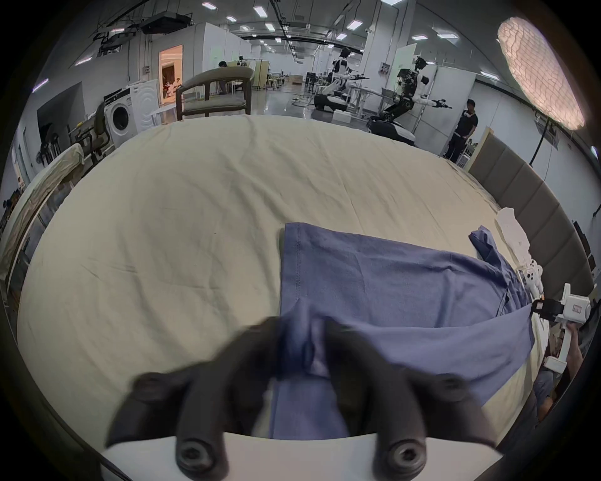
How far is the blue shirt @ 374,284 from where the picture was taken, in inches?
I'd estimate 7.7 in.
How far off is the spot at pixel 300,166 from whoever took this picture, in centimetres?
Its depth is about 34.6 cm.
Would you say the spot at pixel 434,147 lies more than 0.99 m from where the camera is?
Yes
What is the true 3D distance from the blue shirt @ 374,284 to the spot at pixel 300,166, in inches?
Best guess: 10.6 in.
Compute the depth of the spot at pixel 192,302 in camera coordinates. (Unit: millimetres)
Estimated at 155 mm.
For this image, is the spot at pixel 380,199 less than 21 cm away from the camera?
No
